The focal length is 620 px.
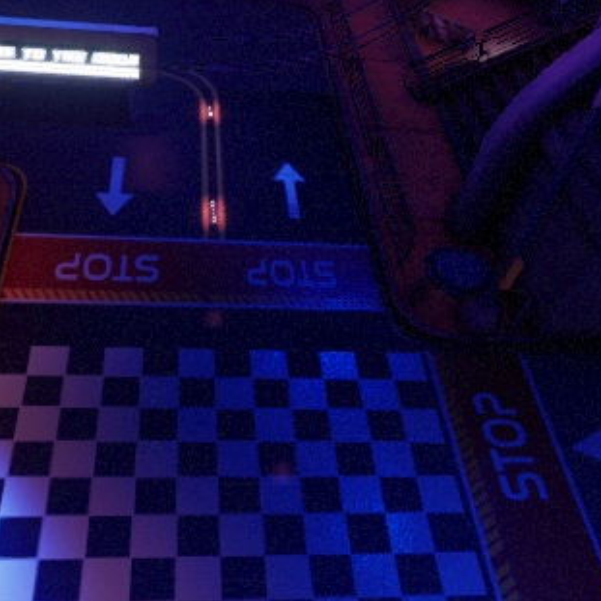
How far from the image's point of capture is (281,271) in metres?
18.1

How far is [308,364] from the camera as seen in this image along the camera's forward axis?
15916 millimetres

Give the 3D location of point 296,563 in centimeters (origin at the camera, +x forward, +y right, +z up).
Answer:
(1218, -11, -545)

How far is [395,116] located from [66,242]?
1329cm

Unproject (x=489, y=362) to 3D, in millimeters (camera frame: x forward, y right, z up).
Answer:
(16990, 4963, -1768)

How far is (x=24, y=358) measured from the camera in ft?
47.8

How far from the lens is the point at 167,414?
1414 centimetres

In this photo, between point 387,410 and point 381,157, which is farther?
point 381,157

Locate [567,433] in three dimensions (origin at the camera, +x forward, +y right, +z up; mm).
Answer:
(15728, 6536, -3414)

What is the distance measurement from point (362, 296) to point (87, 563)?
33.7 feet

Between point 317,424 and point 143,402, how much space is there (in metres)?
4.20

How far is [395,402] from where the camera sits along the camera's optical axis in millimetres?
15513

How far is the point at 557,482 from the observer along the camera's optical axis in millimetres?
14675

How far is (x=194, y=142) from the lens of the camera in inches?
863

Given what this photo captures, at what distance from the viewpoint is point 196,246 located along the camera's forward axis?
18312mm

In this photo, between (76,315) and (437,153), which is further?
(437,153)

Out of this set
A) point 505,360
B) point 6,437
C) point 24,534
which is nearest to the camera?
point 24,534

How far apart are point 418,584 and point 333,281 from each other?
8.77 meters

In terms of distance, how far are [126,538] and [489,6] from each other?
1202 inches

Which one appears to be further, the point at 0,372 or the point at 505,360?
the point at 505,360

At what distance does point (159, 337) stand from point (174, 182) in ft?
21.3

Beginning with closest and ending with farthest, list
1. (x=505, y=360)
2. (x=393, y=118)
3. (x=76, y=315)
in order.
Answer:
(x=76, y=315), (x=505, y=360), (x=393, y=118)

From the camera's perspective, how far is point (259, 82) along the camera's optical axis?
25.3m
